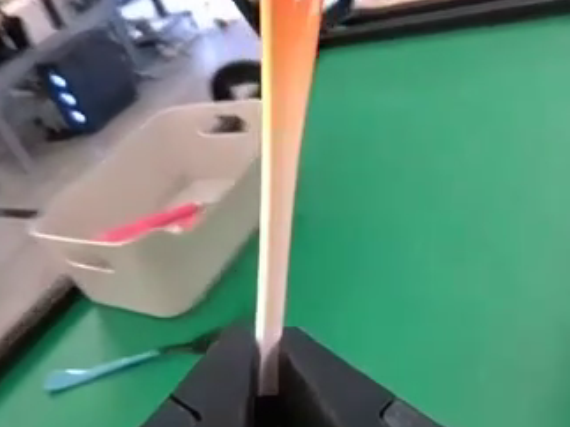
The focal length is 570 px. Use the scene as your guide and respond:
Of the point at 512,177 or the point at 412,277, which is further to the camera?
the point at 512,177

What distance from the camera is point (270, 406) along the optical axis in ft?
0.304

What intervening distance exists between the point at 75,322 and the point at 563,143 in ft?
1.346

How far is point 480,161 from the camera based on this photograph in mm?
473

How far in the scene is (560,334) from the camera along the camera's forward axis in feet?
1.054

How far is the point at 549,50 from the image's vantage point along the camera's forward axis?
1.918ft

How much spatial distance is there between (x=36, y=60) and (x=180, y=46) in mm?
1210

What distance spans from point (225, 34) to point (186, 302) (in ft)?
12.951

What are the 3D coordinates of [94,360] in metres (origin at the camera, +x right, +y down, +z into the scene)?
(-0.146, 0.112, 0.416)

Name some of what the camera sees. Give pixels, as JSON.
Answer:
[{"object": "orange handle", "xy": [279, 142]}]

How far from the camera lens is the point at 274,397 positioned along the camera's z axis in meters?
0.092

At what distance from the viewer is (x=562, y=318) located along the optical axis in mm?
329

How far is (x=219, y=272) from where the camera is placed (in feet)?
1.471

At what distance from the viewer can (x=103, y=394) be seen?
1.260 feet

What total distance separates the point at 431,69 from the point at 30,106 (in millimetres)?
3542

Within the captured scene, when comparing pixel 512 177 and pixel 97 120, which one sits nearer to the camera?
pixel 512 177

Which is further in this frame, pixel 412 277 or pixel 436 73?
pixel 436 73

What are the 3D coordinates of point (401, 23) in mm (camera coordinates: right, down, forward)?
(138, -229, 736)
